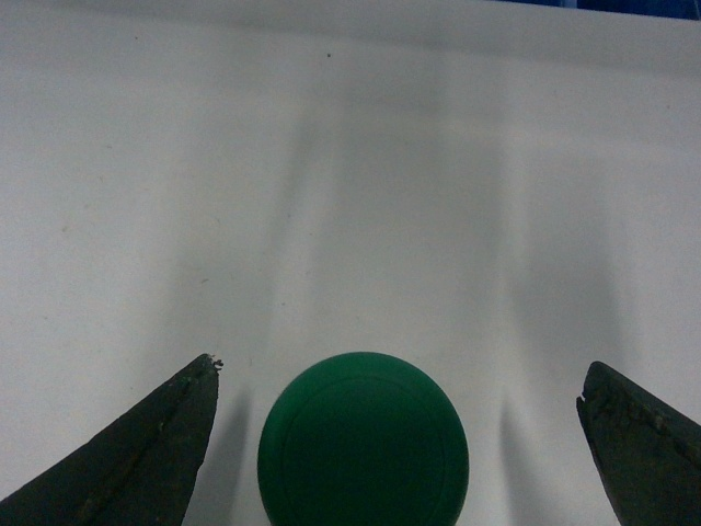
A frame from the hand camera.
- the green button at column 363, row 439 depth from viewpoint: 3.4 in
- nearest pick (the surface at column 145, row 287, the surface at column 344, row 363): The surface at column 344, row 363
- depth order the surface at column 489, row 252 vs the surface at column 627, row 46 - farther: The surface at column 627, row 46
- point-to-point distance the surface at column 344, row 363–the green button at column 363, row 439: 0.7 in
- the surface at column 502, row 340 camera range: 6.4 in
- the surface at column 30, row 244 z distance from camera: 6.8 in
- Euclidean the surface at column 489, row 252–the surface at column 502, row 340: 1.4 in
